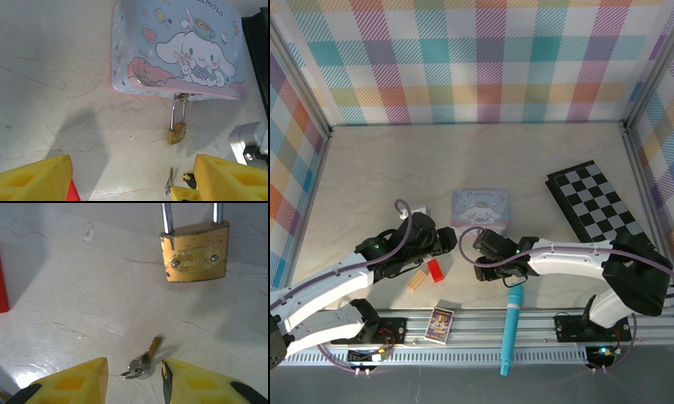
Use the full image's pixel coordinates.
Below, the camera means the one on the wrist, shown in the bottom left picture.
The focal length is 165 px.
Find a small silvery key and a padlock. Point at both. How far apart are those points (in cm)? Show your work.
Small silvery key: pixel (142, 362), depth: about 11.2 cm
Padlock: pixel (195, 253), depth: about 7.7 cm
Gap in the image plane: about 6.7 cm
Depth gap = 11.2 - 7.7 = 3.5 cm
Straight-line distance = sqrt(gap in the image plane^2 + depth gap^2) = sqrt(6.7^2 + 3.5^2) = 7.6 cm
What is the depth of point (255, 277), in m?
0.086
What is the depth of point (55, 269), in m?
0.123
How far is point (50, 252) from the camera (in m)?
0.122
